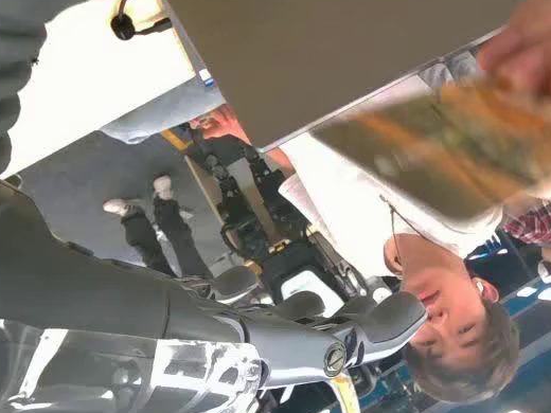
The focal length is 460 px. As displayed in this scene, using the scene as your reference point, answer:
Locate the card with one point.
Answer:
[458,151]

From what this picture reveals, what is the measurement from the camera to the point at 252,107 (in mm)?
280

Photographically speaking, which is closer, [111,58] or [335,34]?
[335,34]

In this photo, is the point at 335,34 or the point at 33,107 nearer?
the point at 335,34

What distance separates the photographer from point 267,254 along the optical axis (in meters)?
2.128

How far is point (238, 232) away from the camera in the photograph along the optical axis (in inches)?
83.96

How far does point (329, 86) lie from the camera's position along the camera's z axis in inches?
10.77

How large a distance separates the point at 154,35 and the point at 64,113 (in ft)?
0.467

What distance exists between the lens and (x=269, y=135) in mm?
266

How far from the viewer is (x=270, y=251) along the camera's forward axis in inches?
83.98

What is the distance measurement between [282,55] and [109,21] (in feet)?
0.747

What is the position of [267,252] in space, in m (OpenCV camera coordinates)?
(-0.032, 0.212, 2.123)

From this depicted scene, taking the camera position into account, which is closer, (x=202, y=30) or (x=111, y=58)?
(x=202, y=30)

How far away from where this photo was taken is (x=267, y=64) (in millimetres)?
296

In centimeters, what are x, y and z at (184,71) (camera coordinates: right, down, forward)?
(-11.0, -16.6, 56.5)

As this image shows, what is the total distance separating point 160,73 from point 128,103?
0.058 metres

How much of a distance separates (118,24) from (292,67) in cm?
23.4

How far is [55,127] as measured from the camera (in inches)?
21.51
